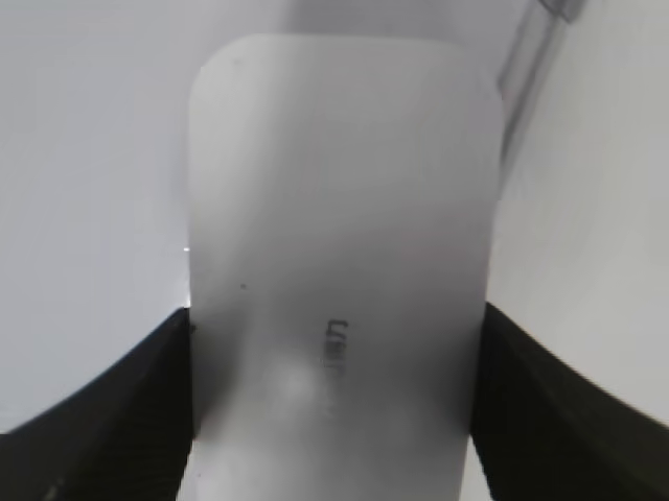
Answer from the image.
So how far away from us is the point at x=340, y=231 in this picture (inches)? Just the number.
3.9

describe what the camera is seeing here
A blurry close-up of a flat grey rounded rectangular object with a small dark mark on it, between two black gripper fingers, over a pale surface.

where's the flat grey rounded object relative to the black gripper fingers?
between them

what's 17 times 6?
102

